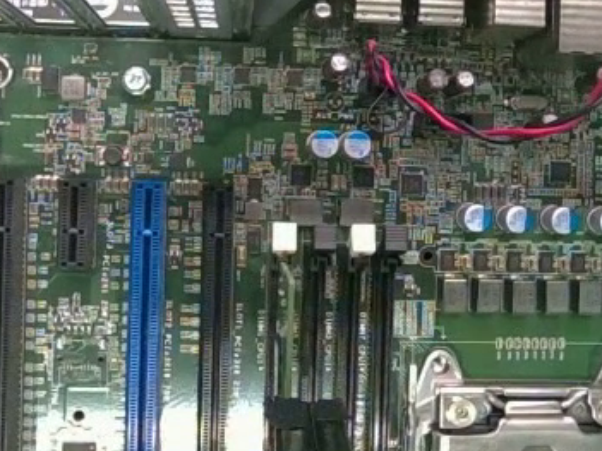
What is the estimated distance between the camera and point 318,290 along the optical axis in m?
0.20

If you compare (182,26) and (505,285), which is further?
(505,285)

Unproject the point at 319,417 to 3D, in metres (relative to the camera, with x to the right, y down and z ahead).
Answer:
(0.003, 0.036, 0.131)

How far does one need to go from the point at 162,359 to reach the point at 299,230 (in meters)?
0.06

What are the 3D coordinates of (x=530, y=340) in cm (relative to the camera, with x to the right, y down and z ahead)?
(7.0, 3.5, 21.2)

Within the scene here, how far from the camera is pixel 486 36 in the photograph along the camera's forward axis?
0.632 ft

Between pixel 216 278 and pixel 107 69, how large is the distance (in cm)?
7.0

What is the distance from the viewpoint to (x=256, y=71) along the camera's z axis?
199 mm

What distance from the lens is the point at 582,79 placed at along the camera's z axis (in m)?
0.21

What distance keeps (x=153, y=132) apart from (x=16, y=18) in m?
0.05

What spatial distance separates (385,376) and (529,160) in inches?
3.10

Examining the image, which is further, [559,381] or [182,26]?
[559,381]

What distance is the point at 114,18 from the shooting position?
177 millimetres

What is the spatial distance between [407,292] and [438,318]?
0.041ft

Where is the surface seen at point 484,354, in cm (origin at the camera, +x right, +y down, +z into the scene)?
(5.5, 3.9, 21.1)

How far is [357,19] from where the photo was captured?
184mm

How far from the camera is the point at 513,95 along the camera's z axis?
20.6 centimetres

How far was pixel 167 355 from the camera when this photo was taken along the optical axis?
7.96 inches

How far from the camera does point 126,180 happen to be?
0.647ft

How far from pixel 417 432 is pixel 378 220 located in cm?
6.4
